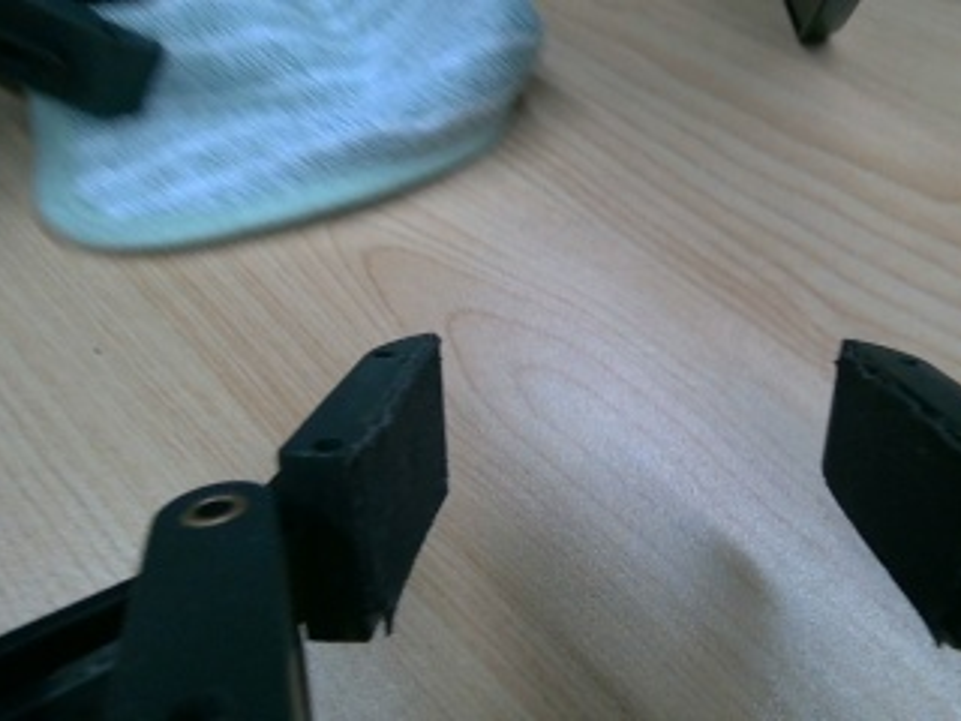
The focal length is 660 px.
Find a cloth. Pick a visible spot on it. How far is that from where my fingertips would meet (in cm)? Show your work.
Where the fingertips would meet: at (633, 398), depth ~ 11.2 cm
Cloth: at (277, 103), depth ~ 16.7 cm
Forward = object depth - fingertip depth = 16.7 - 11.2 = 5.5 cm
Right of the fingertips ~ -8.7 cm
Down from the fingertips ~ -7.3 cm
Straight-line distance = sqrt(forward**2 + right**2 + down**2) = sqrt(5.5**2 + (-8.7)**2 + (-7.3)**2) = 12.6 cm
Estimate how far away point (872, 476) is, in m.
0.087
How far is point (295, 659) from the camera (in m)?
0.050
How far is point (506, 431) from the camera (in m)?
0.134
